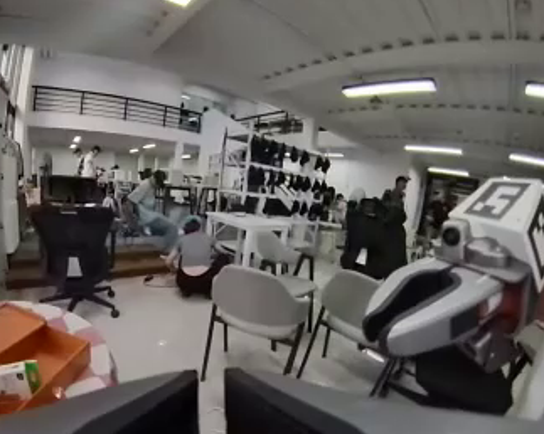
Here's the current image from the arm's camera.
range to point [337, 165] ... 6.05 meters.
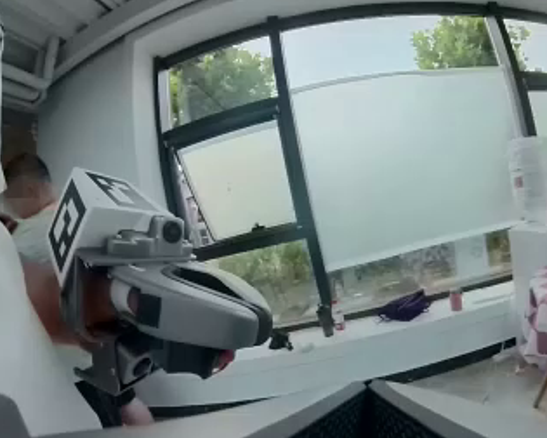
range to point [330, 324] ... 1.51 meters.
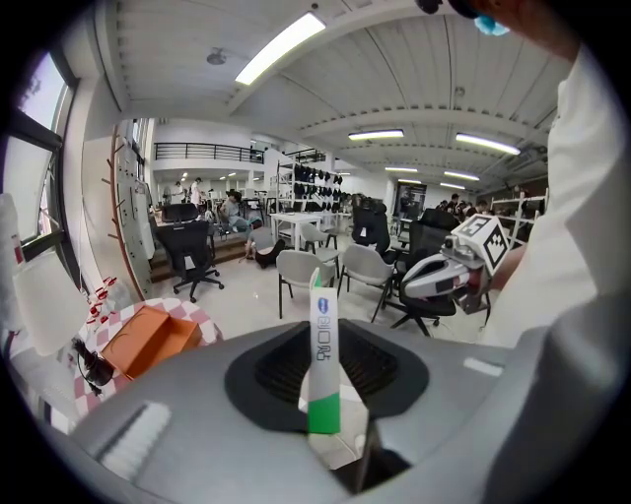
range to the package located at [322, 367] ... 0.10 meters.
